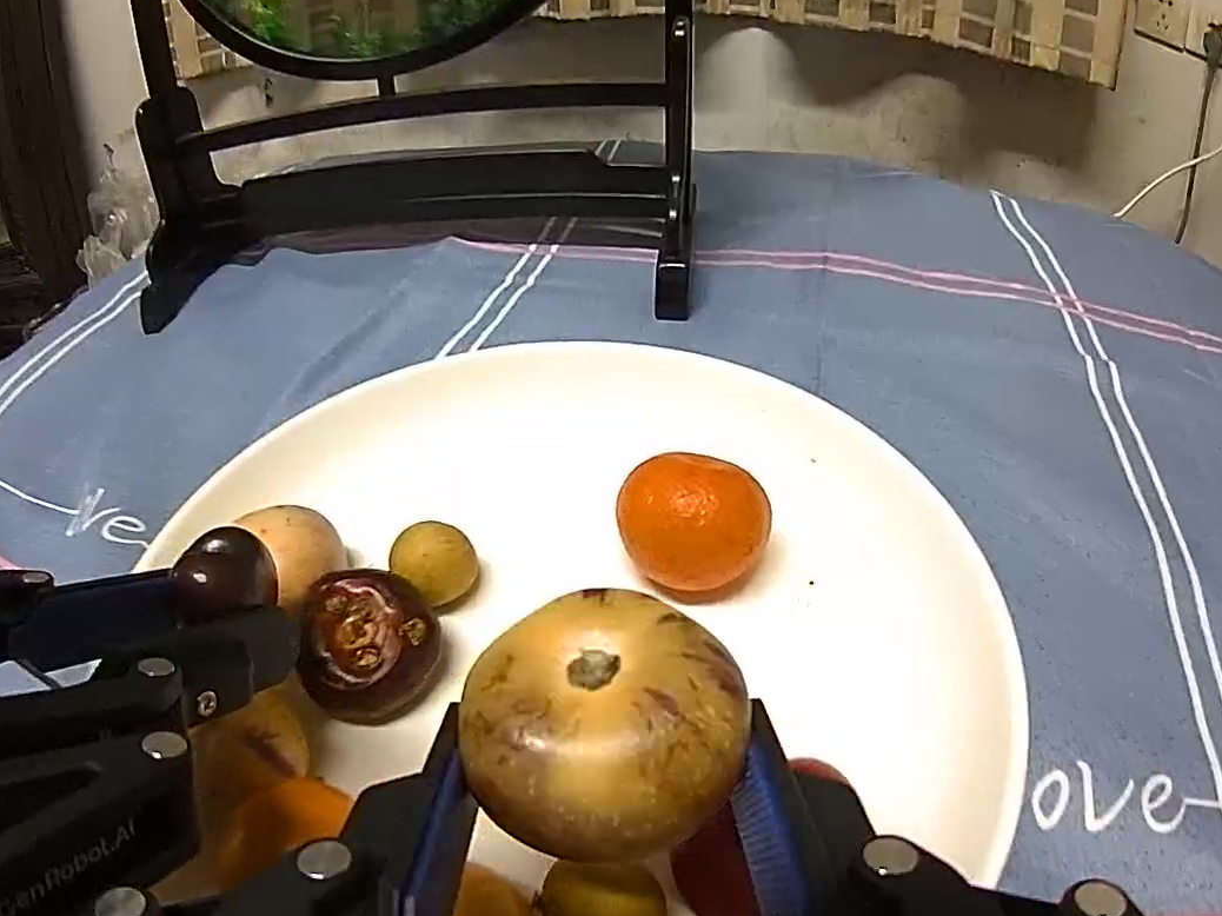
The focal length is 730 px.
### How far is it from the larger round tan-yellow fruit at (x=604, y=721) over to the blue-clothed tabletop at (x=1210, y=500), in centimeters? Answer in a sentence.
Between the larger round tan-yellow fruit at (x=604, y=721) and the blue-clothed tabletop at (x=1210, y=500), the distance is 28.4 centimeters.

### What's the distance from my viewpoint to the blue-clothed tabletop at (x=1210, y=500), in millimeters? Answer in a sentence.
The blue-clothed tabletop at (x=1210, y=500) appears at a camera distance of 224 millimeters.

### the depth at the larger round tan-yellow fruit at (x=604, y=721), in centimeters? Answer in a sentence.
Looking through the camera, the larger round tan-yellow fruit at (x=604, y=721) is about 9.6 centimeters away.

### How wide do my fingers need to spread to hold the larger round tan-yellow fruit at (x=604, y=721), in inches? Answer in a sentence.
The width of the larger round tan-yellow fruit at (x=604, y=721) is 1.7 inches.

